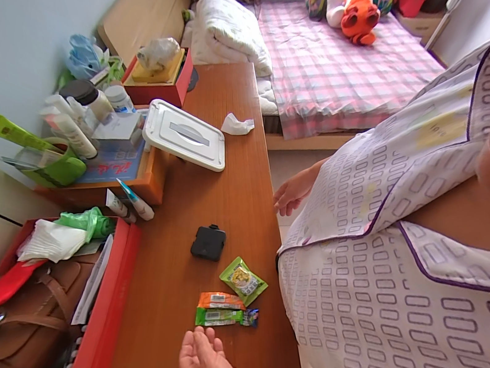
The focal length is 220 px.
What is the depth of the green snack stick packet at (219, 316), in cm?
46.8
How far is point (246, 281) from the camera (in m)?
0.497
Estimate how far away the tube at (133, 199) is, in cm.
54.9
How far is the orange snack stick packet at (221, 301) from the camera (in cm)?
48.7
